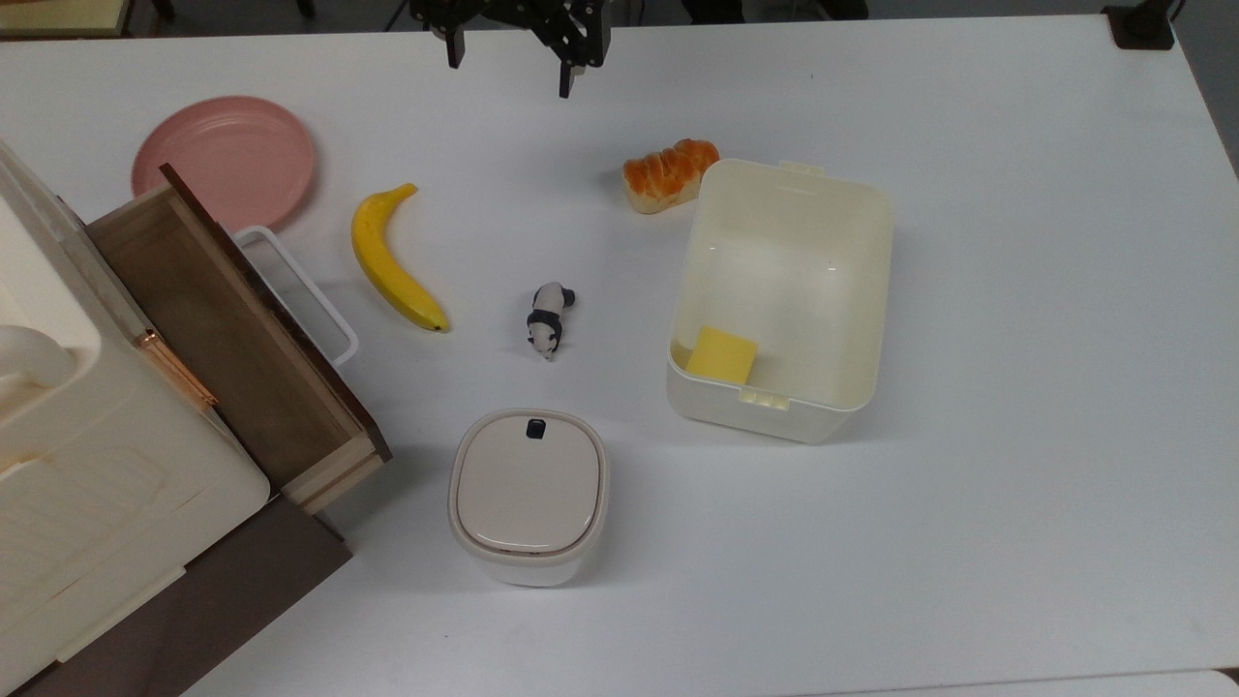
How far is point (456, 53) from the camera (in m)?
0.691
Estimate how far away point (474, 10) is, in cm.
63.2
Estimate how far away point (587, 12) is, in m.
0.611
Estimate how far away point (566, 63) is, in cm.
66.1
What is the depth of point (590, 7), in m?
0.609
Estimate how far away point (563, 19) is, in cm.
64.8
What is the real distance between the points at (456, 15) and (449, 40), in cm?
3.5
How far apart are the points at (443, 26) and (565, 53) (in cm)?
9.7
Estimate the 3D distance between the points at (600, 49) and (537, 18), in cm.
5.6
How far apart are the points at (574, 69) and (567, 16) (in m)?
0.039
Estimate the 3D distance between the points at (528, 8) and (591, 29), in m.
0.048
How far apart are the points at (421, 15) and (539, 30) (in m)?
0.096
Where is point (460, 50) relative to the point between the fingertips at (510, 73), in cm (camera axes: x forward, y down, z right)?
-0.4, -1.7, -4.0
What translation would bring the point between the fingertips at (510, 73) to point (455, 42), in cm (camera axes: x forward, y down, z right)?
-2.2, -1.7, -4.1
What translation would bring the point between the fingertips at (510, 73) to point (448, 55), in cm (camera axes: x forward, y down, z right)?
-1.6, -0.9, -4.7
